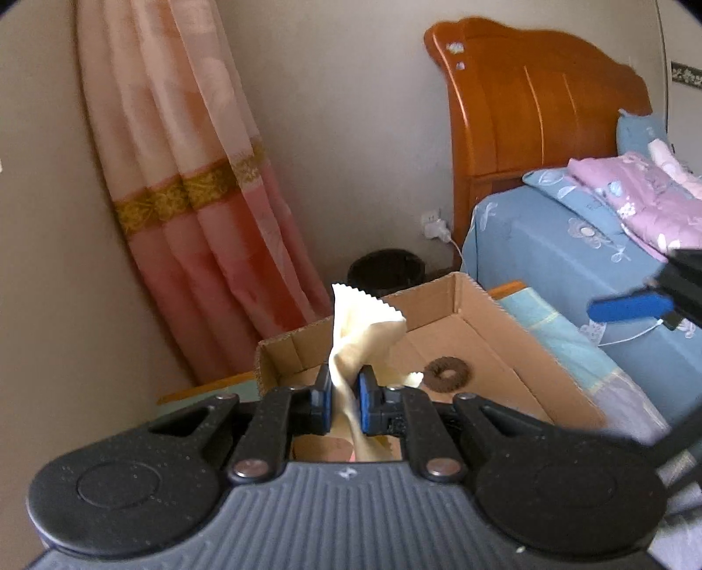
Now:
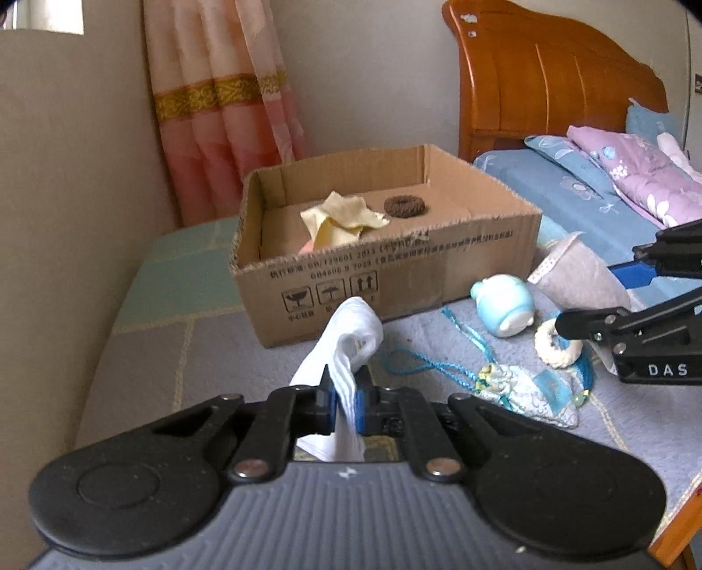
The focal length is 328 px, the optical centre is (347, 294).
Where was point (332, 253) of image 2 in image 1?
hidden
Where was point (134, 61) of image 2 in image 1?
[80, 167]
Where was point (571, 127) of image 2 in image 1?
[571, 161]
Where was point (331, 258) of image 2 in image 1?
hidden
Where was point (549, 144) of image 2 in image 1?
[550, 182]
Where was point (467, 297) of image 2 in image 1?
hidden
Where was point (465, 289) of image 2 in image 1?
hidden
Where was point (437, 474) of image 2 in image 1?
on the gripper
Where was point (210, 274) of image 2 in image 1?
hidden
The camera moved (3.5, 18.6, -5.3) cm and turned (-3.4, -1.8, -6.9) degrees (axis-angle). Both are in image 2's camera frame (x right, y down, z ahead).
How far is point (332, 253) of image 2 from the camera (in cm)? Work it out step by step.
Match in image 1: hidden, so can't triangulate
Depth ≈ 21.5 cm
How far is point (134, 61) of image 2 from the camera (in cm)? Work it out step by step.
Match in image 1: (80, 167)
Lens distortion: too large to triangulate
Depth ≈ 40.9 cm
